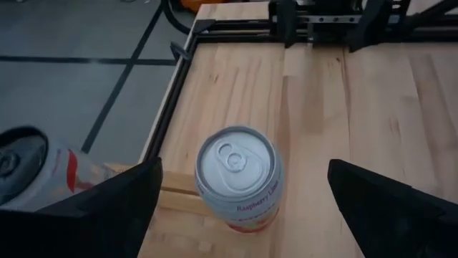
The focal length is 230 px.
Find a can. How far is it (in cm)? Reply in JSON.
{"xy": [239, 164], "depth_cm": 15.2}
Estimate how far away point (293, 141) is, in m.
0.47
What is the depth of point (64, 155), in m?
0.15
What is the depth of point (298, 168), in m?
0.44
